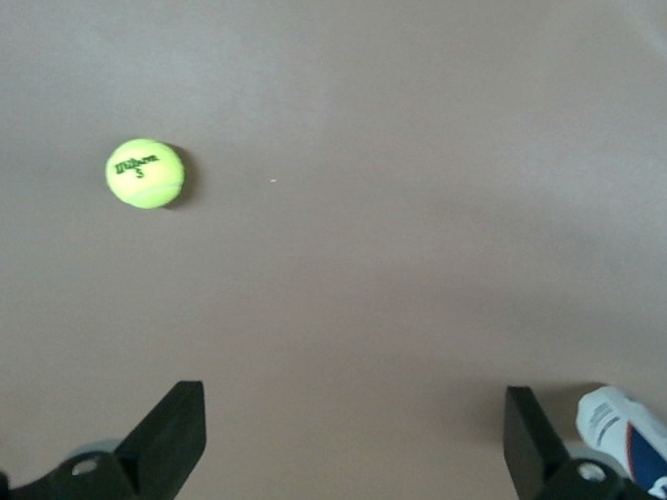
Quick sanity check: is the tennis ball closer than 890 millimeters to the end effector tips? yes
